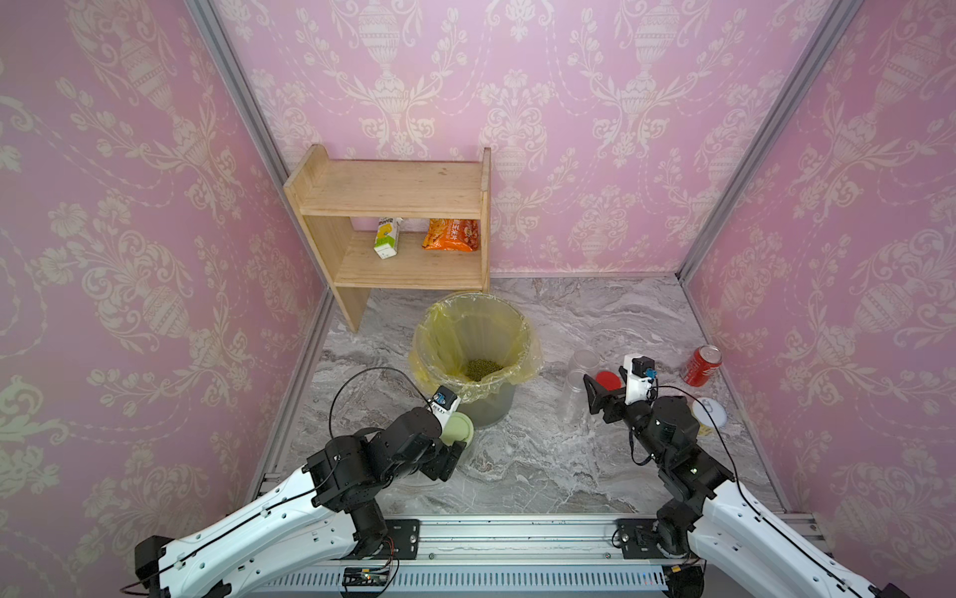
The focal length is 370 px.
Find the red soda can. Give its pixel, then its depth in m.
(704, 361), 0.900 m
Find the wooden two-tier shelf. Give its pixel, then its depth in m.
(373, 224), 0.990 m
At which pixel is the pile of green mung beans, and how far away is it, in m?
(474, 368), 0.985 m
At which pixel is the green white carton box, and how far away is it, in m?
(386, 245), 0.943 m
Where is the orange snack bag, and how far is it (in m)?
(443, 234), 0.966 m
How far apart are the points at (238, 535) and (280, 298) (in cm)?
68.3
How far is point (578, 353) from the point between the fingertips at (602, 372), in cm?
11.5
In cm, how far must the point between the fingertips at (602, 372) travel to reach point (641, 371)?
14.5
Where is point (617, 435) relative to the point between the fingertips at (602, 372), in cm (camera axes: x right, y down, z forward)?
6.8, 16.8, 9.9
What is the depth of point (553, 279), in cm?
122.0
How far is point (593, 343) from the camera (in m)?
1.06
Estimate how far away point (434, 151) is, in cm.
93.9
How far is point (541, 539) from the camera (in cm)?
77.1
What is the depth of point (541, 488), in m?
0.82
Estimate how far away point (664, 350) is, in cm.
105.1
